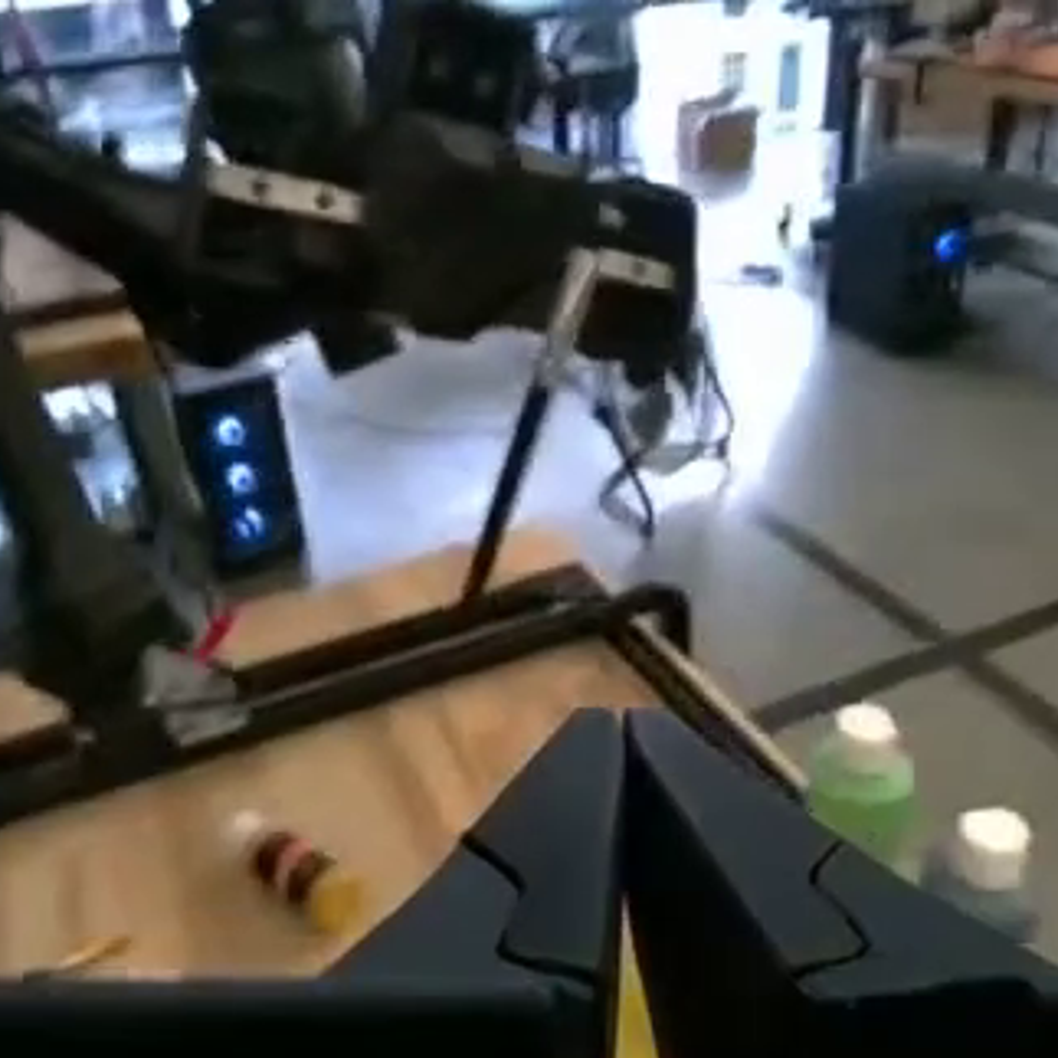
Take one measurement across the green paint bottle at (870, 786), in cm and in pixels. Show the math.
Actual span: about 4.7 cm
Opposite edges: (810, 786), (912, 786)
Span in pixels = 912 - 810 = 102 px
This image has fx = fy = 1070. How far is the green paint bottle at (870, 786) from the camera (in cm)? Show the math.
Depth = focal length * actual span / span in pixels = 1070 * 4.7 / 102 = 49.3 cm
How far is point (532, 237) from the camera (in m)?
0.320
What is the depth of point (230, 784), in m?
0.728
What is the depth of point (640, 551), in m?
2.562
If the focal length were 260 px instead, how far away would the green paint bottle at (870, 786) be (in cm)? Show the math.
Depth = focal length * actual span / span in pixels = 260 * 4.7 / 102 = 12.0 cm
